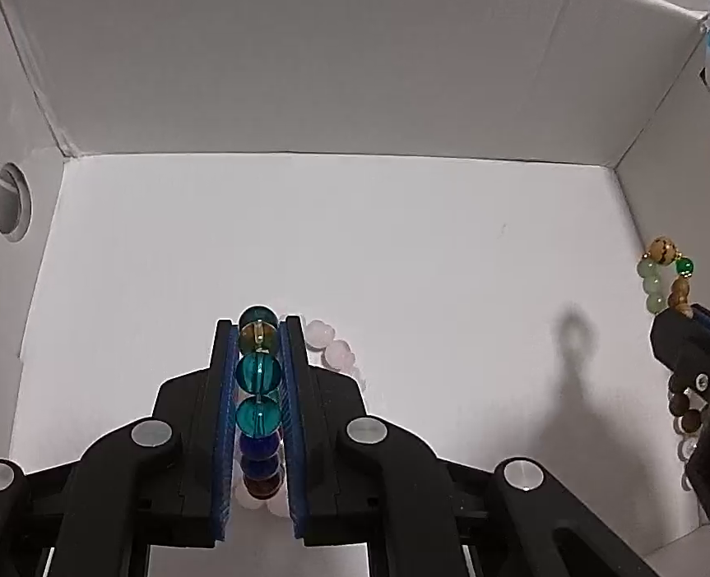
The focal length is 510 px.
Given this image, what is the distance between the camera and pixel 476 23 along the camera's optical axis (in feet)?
0.61

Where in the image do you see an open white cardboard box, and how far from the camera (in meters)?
[326,65], 0.199 meters

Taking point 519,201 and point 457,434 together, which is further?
point 519,201

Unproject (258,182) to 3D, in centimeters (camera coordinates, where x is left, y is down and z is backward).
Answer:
(4.6, -5.1, -23.8)

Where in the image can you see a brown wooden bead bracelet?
[671, 270]

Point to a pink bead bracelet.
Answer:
(334, 344)

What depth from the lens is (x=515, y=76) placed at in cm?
21.4

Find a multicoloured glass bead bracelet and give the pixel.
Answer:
[260, 377]

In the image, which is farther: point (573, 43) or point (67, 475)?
point (573, 43)

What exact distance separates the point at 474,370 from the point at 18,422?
0.20m

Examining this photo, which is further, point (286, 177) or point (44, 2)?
point (286, 177)

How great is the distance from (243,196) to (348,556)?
168 millimetres

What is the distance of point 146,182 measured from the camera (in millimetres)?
227

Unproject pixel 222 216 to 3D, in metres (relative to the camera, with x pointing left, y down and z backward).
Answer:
(0.061, -0.033, -0.227)

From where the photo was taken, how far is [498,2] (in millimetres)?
176

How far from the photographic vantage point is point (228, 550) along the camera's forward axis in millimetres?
170

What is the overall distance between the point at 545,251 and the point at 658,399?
10.2 cm

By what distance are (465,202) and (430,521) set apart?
20.9 centimetres

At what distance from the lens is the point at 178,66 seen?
18.7 cm

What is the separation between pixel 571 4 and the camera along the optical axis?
0.18m

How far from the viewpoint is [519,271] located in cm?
24.2
